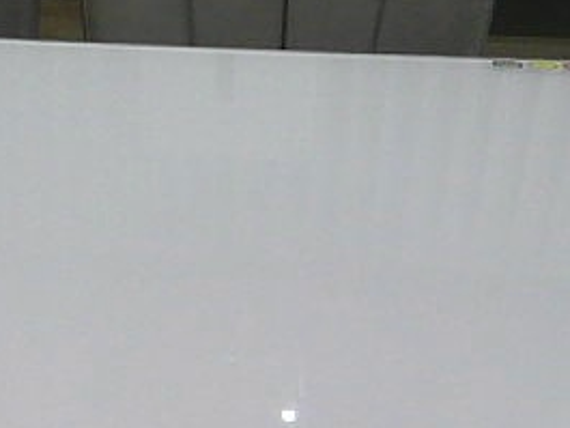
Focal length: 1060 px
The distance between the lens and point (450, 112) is 77.0 centimeters.
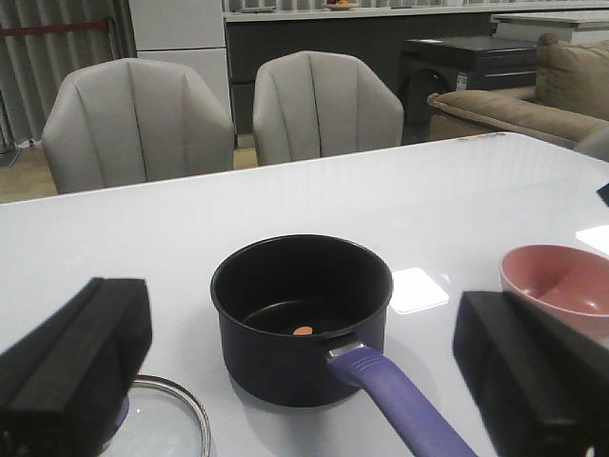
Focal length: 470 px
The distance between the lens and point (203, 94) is 129.7 centimeters.
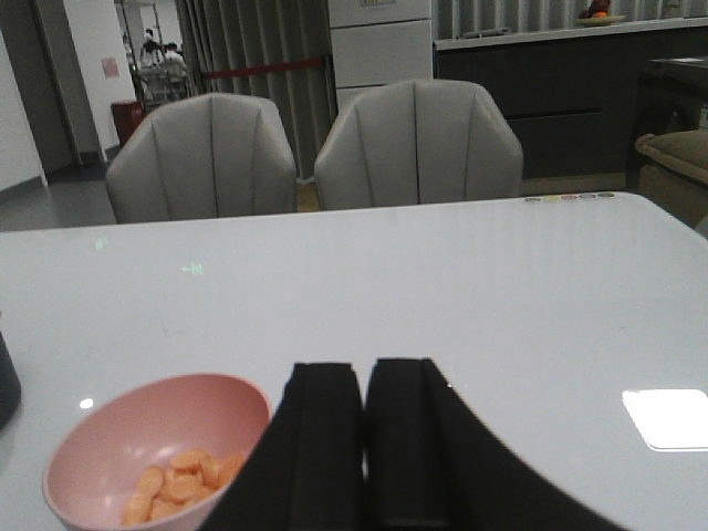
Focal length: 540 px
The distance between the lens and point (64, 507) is 30.9 centimeters.
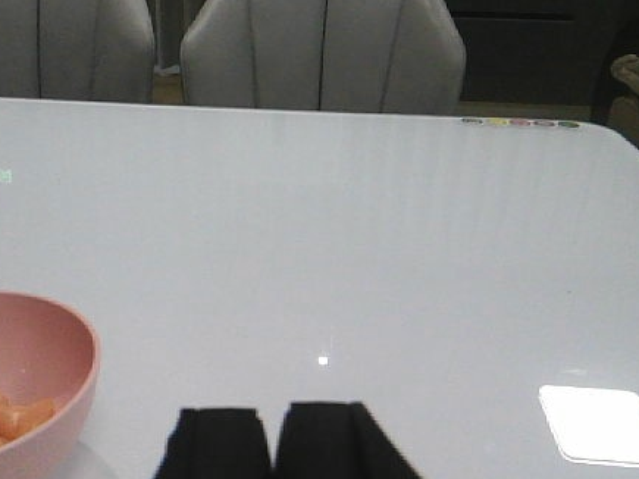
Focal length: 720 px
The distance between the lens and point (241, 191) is 65.2 centimeters.
